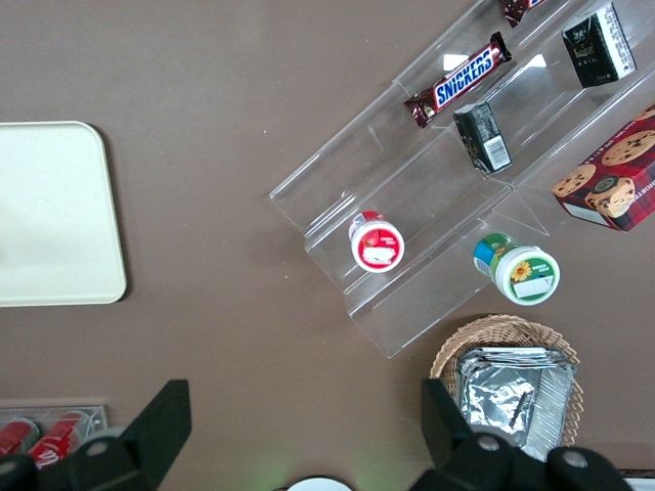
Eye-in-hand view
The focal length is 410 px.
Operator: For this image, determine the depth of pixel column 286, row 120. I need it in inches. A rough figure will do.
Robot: 22
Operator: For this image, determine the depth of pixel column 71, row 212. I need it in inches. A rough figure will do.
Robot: 23
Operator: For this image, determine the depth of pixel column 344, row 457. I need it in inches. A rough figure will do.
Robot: 27
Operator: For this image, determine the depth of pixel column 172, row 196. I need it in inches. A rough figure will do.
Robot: 23
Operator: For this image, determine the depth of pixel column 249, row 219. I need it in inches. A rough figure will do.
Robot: 23
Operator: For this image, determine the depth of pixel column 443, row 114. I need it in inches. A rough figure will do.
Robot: 21
